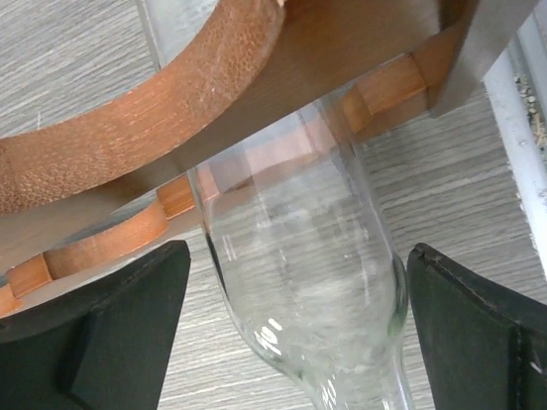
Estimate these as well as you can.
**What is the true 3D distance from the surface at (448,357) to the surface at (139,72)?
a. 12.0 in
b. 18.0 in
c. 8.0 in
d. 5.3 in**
c.

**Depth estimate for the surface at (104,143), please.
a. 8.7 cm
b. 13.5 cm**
a.

